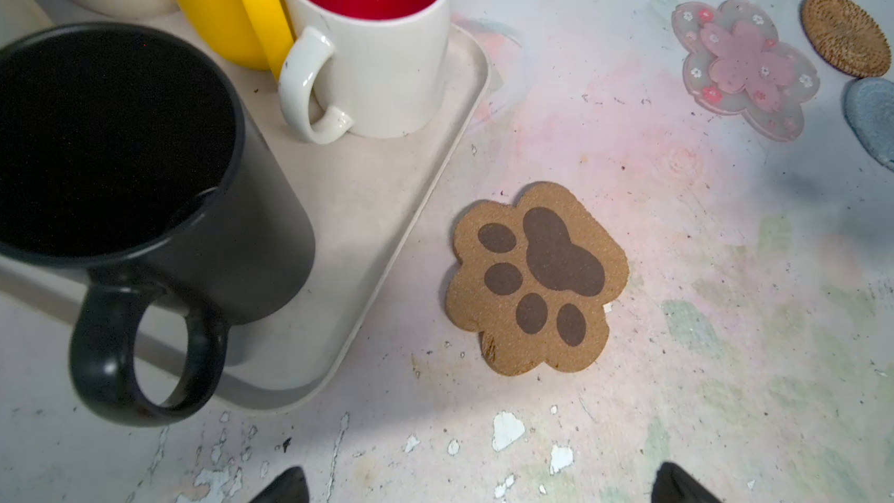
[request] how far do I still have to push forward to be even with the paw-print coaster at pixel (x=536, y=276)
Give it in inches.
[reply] 5.6 in
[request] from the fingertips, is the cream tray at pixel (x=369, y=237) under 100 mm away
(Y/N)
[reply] N
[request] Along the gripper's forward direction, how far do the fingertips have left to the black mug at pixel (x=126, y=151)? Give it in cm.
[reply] 9.4 cm
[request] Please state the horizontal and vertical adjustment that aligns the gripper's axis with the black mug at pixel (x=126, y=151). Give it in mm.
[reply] left by 152 mm and up by 62 mm
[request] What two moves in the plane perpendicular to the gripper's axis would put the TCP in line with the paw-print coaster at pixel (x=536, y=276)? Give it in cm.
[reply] right by 3.7 cm and down by 2.1 cm
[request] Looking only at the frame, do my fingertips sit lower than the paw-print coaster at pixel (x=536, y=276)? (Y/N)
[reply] Y
